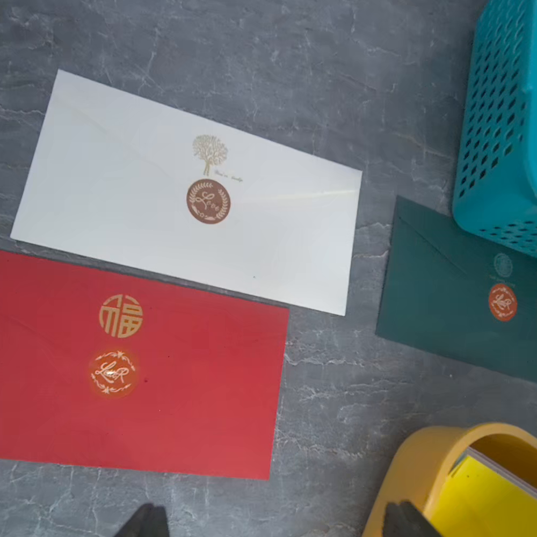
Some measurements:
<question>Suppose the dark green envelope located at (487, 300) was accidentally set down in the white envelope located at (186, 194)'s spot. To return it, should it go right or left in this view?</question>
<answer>Right.</answer>
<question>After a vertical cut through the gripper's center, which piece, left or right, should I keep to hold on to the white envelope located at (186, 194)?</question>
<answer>Left.</answer>
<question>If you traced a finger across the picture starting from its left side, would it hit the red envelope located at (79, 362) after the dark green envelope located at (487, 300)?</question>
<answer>No.</answer>
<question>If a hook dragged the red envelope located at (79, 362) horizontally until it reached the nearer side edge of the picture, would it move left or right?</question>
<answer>Left.</answer>
